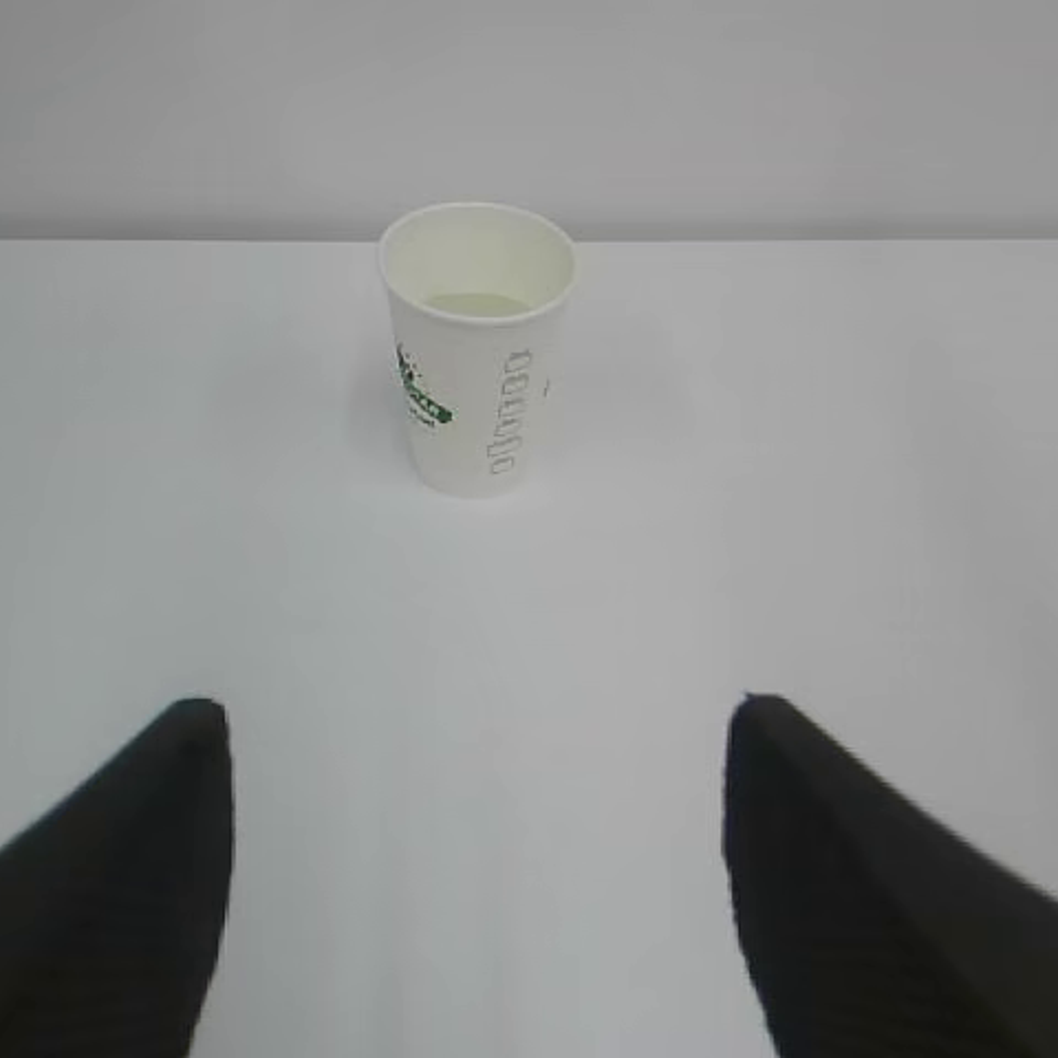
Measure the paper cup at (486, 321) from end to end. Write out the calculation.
Actual size ≈ 12.9 cm
Edge pixels: (467, 204), (514, 482)
Size in the image = sqrt((514 - 467)^2 + (482 - 204)^2) = 282 px
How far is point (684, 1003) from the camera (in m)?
0.351
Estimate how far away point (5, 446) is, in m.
0.536
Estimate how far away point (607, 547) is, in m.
0.493
